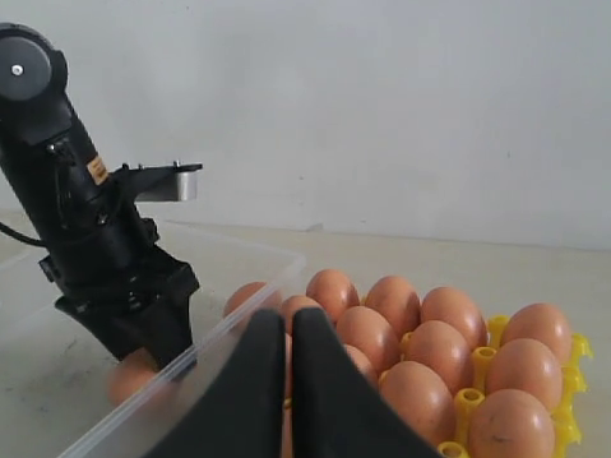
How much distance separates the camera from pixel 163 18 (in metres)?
0.667

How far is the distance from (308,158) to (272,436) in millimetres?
632

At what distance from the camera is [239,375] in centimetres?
9.1

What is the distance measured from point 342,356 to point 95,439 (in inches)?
11.11

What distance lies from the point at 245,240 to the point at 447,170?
0.792 ft

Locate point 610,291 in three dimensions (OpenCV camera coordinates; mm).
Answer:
(280, 57, 593)

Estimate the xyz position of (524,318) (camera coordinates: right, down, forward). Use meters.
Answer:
(0.147, 0.059, 0.431)

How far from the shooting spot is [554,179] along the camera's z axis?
64.2 cm

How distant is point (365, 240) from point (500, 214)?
0.490 ft

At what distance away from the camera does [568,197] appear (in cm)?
64.7

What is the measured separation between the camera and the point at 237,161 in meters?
0.727

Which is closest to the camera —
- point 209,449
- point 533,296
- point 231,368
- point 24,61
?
point 209,449

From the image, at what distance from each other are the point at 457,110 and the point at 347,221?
0.587 ft

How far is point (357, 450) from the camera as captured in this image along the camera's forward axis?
0.240 ft

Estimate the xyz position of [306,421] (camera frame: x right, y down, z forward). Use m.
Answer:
(0.000, 0.025, 0.084)

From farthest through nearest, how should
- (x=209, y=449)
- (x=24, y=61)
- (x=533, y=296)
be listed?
(x=533, y=296) > (x=24, y=61) > (x=209, y=449)

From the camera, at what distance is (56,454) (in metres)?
0.428

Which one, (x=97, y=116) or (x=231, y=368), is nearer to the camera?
(x=231, y=368)

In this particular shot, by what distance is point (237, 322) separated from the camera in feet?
1.425

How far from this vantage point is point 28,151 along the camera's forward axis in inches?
13.66

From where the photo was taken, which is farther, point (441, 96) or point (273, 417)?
point (441, 96)

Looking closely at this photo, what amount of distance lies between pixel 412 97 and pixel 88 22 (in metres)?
0.371

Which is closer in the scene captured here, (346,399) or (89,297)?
(346,399)
